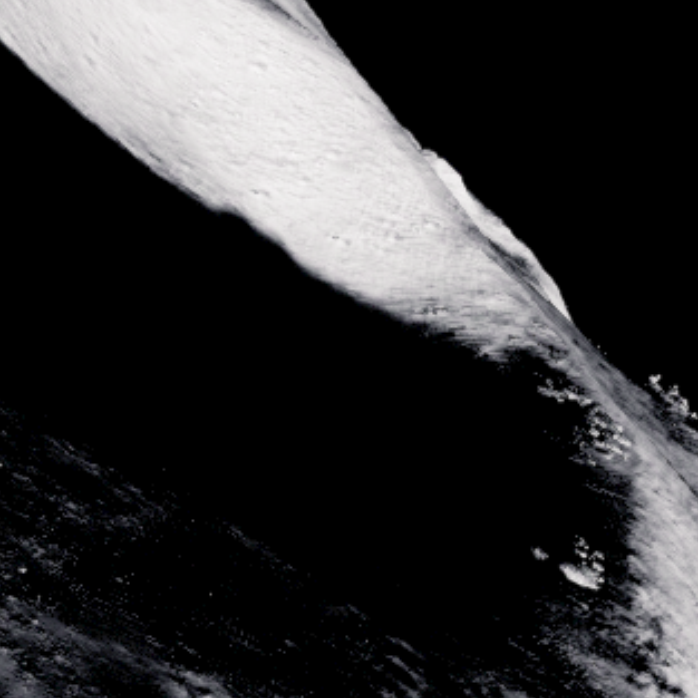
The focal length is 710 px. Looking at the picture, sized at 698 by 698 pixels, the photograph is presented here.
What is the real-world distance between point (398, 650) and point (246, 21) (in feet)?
274

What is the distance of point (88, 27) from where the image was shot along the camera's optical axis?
69.4 m

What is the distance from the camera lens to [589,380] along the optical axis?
71.7 metres

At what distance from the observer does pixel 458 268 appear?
259ft

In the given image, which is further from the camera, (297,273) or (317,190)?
(317,190)

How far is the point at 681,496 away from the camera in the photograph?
65.4m

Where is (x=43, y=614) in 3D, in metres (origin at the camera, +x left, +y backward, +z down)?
(2.74, -6.12, 2.40)

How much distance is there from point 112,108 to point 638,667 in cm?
6106

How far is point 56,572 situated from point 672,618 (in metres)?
41.7

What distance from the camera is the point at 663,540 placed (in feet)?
164

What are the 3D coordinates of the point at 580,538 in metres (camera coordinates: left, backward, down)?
(-12.87, -38.32, 10.61)

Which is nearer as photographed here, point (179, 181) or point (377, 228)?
point (179, 181)

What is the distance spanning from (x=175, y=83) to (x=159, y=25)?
639 centimetres

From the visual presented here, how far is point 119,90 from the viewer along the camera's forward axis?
2719 inches

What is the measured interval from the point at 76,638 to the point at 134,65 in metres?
74.1

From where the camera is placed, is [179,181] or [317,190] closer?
[179,181]

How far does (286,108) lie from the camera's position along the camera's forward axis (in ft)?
270

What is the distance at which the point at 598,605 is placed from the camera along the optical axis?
3192 centimetres

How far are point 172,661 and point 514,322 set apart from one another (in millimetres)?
70283

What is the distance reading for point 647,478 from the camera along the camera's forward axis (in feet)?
193

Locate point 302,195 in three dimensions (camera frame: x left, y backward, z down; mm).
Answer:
(4837, -77927, -15434)
